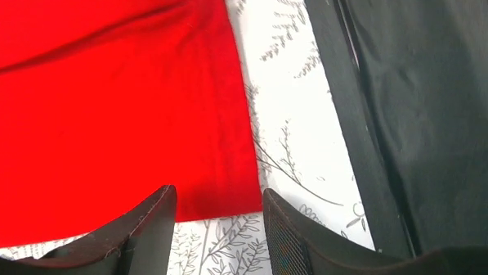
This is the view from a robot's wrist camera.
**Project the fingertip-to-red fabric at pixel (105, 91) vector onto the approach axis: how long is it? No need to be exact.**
About 6 cm.

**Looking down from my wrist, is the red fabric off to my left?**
Yes.

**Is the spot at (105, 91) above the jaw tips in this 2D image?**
Yes.

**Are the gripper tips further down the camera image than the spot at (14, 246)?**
No.

